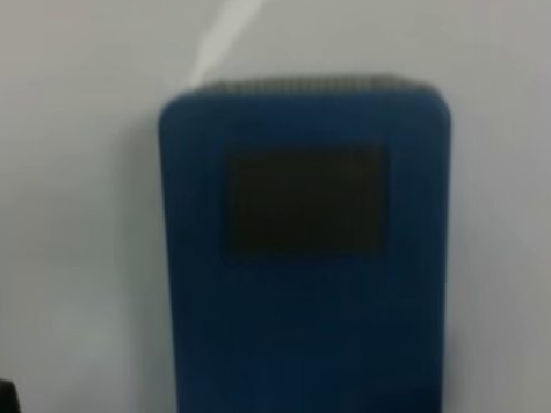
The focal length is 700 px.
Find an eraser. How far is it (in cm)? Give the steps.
Pixel: (304, 323)
Endpoints: (171, 310), (443, 310)
Size in pixels = 443 - 171 = 272 px
True size ~ 5.0 cm
Depth = focal length * true size / size in pixels = 700 * 5.0 / 272 = 12.9 cm
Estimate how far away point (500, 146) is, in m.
0.14
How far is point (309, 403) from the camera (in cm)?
13.2
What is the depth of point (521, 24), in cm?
13.9
